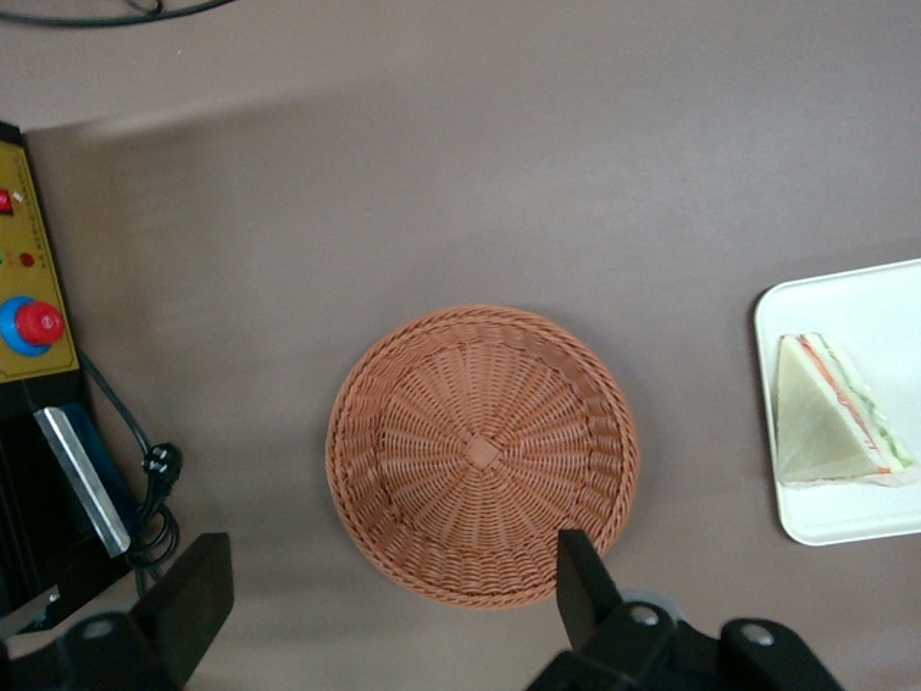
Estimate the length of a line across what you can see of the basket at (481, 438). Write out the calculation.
True size ≈ 29.2 cm
Opposite edges: (359, 548), (600, 363)
Size in pixels = √((600 − 359)² + (548 − 363)²) = 304 px
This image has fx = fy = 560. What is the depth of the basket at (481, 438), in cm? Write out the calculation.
Depth = focal length × true size ÷ size in pixels = 560 × 29.2 ÷ 304 = 53.8 cm
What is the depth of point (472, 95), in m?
0.54
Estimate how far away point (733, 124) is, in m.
0.53
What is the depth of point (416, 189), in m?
0.56
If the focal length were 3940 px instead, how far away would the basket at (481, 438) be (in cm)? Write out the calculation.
Depth = focal length × true size ÷ size in pixels = 3940 × 29.2 ÷ 304 = 378.4 cm
